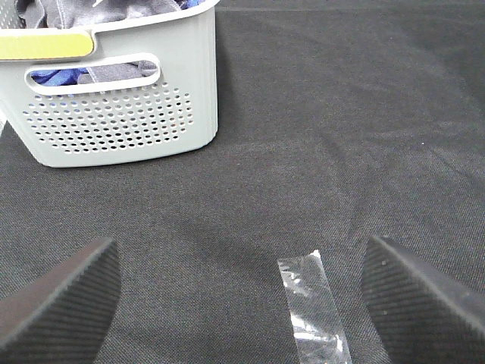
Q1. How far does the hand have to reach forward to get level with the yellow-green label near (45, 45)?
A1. ~22.8 cm

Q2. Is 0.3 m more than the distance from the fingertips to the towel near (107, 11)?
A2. No

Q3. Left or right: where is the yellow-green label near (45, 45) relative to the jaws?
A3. Left

